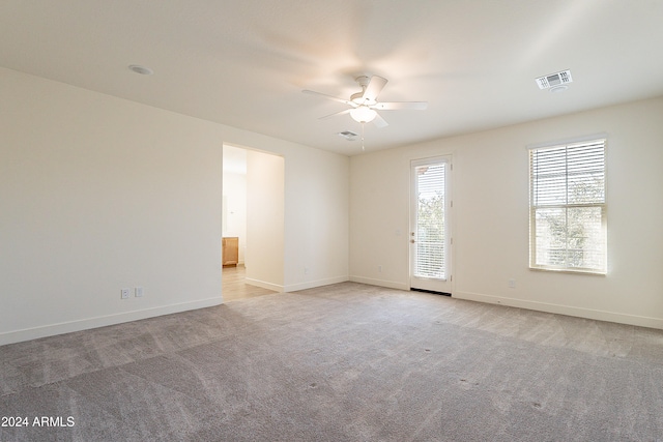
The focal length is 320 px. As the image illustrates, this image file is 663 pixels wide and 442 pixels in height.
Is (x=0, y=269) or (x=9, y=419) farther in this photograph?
(x=0, y=269)

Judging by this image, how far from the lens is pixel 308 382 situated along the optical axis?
254 centimetres

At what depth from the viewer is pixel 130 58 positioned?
10.2 ft

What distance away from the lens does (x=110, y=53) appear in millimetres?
3006

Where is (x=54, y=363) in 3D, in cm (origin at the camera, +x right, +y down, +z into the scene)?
(-246, 127, 284)

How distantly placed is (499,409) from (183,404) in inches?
85.8

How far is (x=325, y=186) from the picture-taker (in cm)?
682

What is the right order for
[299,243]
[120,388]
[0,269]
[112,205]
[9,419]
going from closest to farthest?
[9,419], [120,388], [0,269], [112,205], [299,243]

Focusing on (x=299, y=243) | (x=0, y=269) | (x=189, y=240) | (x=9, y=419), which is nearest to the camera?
(x=9, y=419)

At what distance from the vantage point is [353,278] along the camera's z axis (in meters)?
7.18

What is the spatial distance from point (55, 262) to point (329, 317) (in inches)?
130

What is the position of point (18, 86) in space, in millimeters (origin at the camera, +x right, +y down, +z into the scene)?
(-3327, -1430, 3395)

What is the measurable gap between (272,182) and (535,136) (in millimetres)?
4490

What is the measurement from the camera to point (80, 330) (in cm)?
372

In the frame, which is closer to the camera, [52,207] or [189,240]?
[52,207]

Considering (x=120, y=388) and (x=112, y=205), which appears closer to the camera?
(x=120, y=388)

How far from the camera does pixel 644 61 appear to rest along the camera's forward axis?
3102mm

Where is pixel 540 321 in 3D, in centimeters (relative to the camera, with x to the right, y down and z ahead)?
(276, 133, 423)

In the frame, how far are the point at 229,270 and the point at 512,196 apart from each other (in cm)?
697

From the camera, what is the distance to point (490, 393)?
239 cm

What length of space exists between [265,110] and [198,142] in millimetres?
1217

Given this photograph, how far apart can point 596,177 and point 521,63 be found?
235 centimetres

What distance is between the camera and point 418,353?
10.3ft
